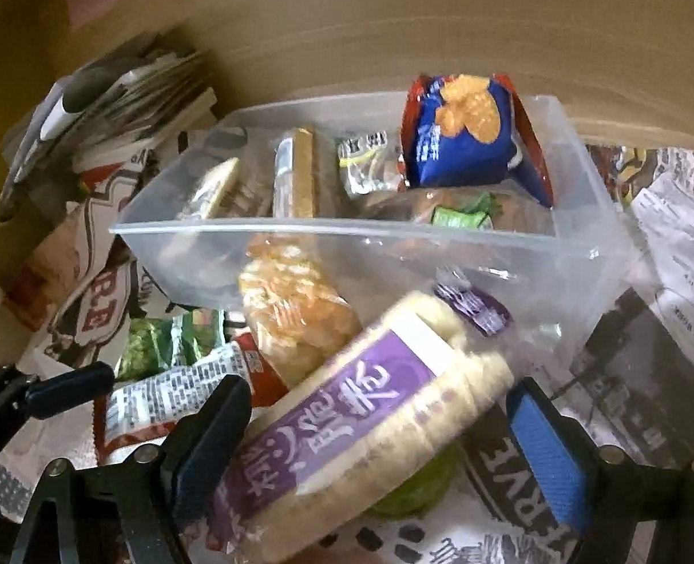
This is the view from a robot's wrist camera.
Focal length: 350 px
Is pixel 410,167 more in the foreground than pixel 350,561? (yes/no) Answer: no
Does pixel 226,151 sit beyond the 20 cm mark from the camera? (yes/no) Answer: yes
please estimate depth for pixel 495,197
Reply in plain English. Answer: The z-distance from the camera to pixel 495,197 is 15.3 cm.
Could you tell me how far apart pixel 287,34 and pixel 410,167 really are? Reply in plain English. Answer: Pixel 287,34 and pixel 410,167 are 21.1 cm apart.
